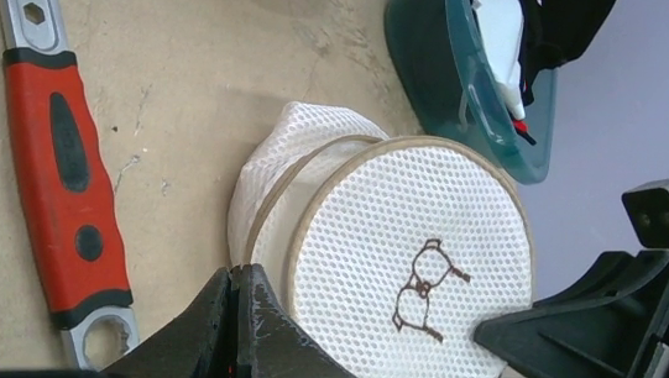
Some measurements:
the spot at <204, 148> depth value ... 28.0cm
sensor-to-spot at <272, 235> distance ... 25.3cm
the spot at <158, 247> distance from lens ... 24.3cm
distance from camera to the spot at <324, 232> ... 27.1cm
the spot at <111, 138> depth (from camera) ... 23.1cm
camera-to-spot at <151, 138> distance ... 25.0cm
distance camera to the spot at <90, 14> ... 23.2cm
